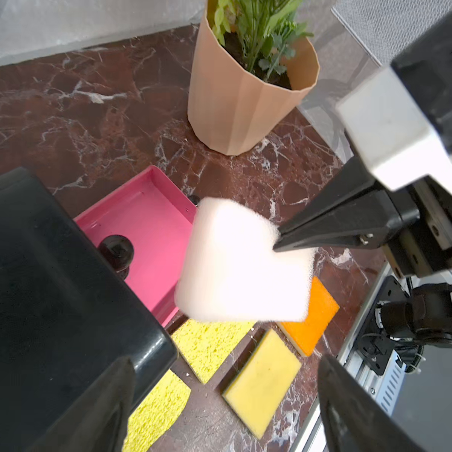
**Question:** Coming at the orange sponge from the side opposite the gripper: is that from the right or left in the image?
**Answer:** Right

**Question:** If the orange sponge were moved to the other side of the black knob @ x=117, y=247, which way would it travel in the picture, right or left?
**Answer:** Left

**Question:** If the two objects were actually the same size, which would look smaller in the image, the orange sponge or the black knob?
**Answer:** The orange sponge

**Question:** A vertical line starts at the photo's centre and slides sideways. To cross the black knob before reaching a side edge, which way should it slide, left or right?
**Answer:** Left

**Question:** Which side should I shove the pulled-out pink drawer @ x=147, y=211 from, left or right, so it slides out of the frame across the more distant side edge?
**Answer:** Left

